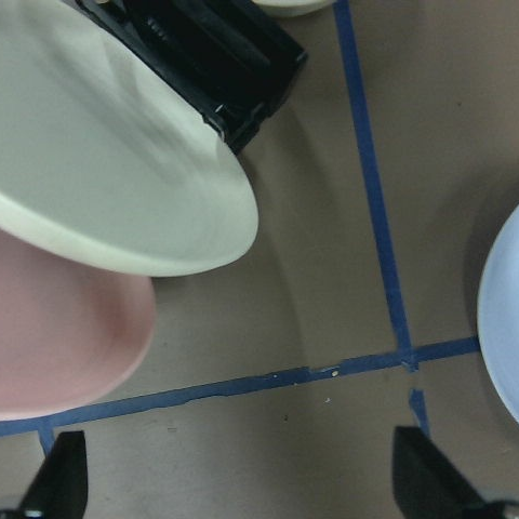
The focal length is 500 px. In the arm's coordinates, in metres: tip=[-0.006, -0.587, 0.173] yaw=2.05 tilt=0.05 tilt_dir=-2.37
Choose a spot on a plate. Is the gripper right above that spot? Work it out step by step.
Plate: pixel (10, 100)
Going straight down, the gripper lands at: (219, 334)
Error right in the picture ≈ -0.082 m
Error up in the picture ≈ 0.117 m
Picture right, in the arm's axes = (cos(yaw), sin(yaw)) = (cos(2.05), sin(2.05)) = (-0.461, 0.887)
Picture up, in the arm's axes = (-sin(yaw), cos(yaw)) = (-0.887, -0.461)
Move = error right × picture right + error up × picture up = -0.082 × (-0.461, 0.887) + 0.117 × (-0.887, -0.461) = (-0.066, -0.127) m
Target = tip + move = (-0.006, -0.587) + (-0.066, -0.127) = (-0.072, -0.714) m
Distance to move = √((-0.066)² + (-0.127)²) = 0.143 m
Lined up (within 0.02 m)? 0.143 ≥ 0.02, so no
